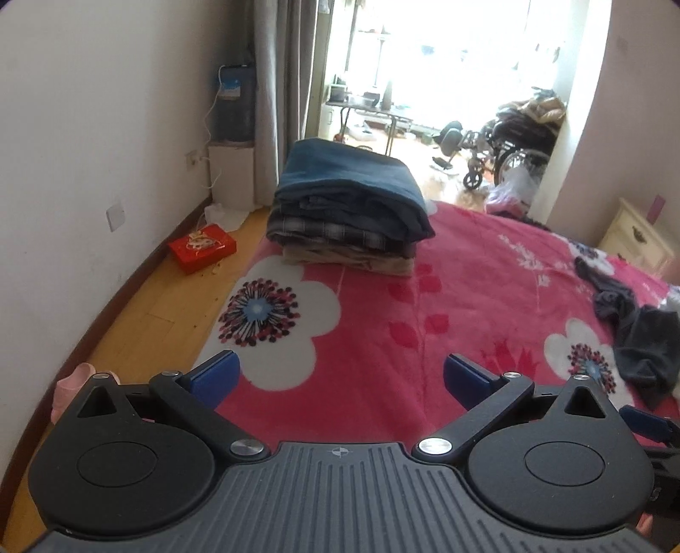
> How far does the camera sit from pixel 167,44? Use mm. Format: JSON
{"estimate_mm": 797}
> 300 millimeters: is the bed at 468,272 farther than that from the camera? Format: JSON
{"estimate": true}
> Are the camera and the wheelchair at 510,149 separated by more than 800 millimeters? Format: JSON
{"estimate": true}
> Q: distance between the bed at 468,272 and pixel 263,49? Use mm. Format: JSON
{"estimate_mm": 1236}
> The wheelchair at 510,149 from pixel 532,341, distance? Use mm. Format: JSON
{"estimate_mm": 1876}
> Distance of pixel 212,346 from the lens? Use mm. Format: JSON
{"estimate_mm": 416}
